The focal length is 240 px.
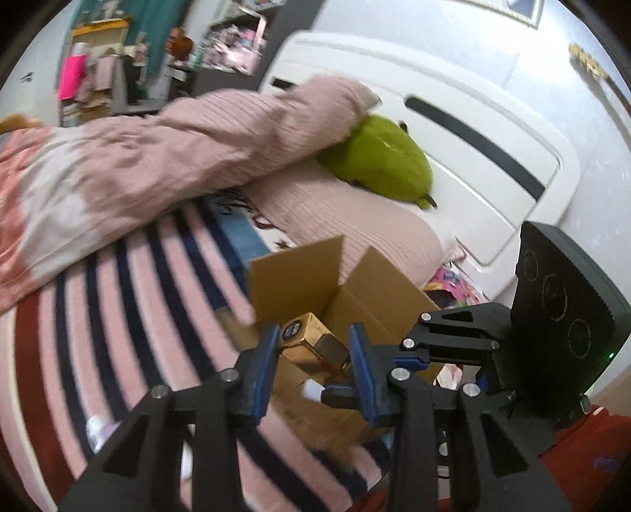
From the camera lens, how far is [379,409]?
64 millimetres

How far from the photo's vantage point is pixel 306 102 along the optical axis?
0.45 meters

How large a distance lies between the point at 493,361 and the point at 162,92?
2.90 meters

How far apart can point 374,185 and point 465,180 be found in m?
0.28

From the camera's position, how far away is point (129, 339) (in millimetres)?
250

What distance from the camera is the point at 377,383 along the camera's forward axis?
75 mm

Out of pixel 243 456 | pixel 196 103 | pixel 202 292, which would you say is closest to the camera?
pixel 243 456

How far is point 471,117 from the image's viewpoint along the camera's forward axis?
0.51m

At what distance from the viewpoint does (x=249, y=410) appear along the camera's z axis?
6.6 cm

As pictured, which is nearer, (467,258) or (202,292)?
(202,292)

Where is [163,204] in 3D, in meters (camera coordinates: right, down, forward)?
(-0.266, -0.109, 0.355)

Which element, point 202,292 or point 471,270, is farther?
point 471,270

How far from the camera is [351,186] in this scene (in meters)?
0.64

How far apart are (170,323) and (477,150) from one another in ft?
2.73

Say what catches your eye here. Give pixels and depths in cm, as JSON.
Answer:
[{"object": "striped bed", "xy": [118, 315], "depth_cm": 26.4}, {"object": "pink blanket", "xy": [177, 149], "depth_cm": 34.6}, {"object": "white headboard", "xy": [493, 130], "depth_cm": 47.4}, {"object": "green plush", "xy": [378, 157], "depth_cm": 56.5}]

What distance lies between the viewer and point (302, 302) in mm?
280

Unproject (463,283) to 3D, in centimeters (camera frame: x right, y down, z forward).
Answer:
(37.2, 4.2, 52.3)
